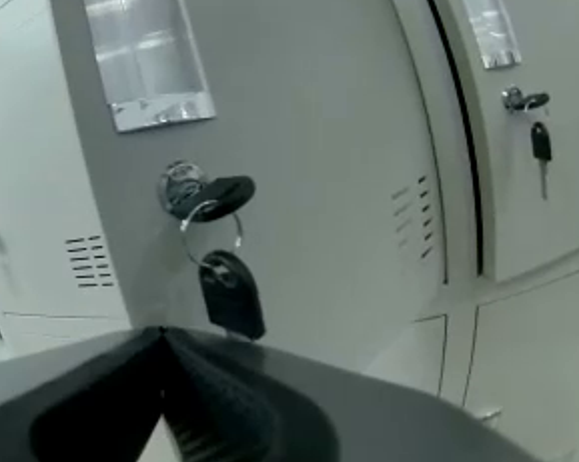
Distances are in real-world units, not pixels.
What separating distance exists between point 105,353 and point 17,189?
329 mm

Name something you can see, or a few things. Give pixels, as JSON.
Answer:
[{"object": "key", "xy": [207, 197]}, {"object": "recessed handle", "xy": [139, 23]}]

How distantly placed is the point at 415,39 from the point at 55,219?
39.7 centimetres

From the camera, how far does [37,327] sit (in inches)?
12.54

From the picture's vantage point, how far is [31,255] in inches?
11.15

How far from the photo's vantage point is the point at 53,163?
251 millimetres

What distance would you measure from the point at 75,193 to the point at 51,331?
0.699 feet

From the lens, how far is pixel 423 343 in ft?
1.00

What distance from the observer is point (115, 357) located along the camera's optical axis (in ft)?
0.26

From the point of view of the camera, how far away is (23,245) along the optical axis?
0.917ft

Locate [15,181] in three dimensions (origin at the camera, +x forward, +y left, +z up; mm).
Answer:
(255, 319, 51)

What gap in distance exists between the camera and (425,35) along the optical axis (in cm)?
22.3

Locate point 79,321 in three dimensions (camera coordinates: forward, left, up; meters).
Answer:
(0.310, 0.245, -0.124)

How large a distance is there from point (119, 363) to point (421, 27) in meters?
0.29

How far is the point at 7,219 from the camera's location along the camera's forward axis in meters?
0.27
